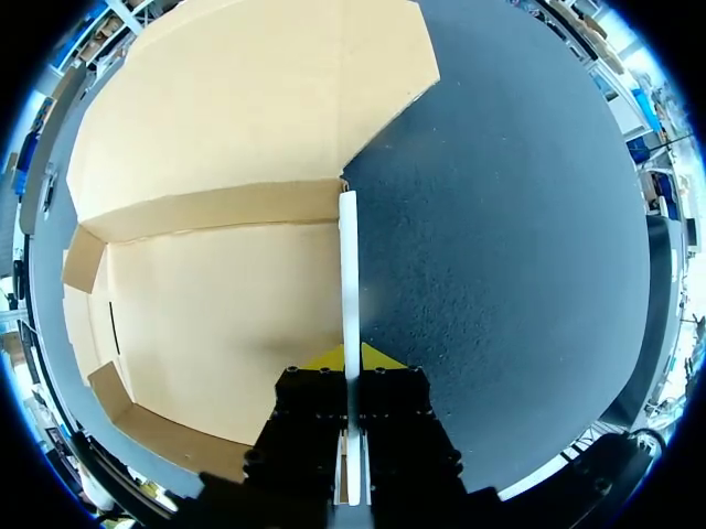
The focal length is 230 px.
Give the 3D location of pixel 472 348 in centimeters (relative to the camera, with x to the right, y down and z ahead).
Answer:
(6.4, 4.6, 11.0)

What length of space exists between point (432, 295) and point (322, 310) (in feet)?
0.177

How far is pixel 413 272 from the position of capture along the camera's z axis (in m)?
0.109

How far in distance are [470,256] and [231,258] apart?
0.123 meters

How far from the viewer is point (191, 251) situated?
0.349ft

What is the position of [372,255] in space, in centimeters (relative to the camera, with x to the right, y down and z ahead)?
(0.8, -0.4, 10.9)

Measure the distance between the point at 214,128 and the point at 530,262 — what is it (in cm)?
21.0

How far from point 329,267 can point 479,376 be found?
0.346 ft

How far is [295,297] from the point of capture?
4.24 inches

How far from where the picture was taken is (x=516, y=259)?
11.1cm

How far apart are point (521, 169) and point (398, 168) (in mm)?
85

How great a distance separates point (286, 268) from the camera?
108 mm

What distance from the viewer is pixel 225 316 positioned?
0.350 ft

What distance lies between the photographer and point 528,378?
0.111m

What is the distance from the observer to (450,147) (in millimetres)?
110

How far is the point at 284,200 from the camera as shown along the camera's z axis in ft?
0.350

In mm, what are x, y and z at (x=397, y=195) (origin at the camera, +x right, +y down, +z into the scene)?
(21, -34, 109)

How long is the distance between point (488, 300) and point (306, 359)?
0.330 feet
